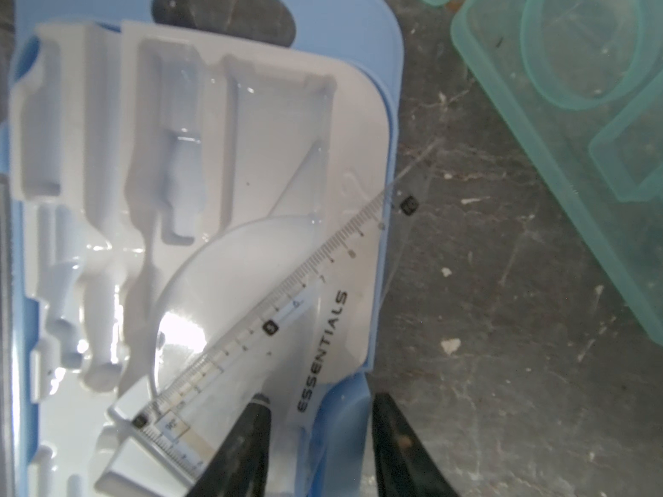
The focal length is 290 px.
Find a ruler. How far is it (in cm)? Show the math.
Location: (166, 430)
Edge pixels: (158, 456), (419, 157)
Span in the image = √((419 - 158)² + (456 - 157)²) = 397 px
Physical span ≈ 12.3 cm
Distance from the camera = focal length × physical span / span in the image = 290 × 12.3 / 397 = 9.0 cm
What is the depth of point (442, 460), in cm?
11.7
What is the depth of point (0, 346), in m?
0.096
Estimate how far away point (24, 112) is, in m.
0.073
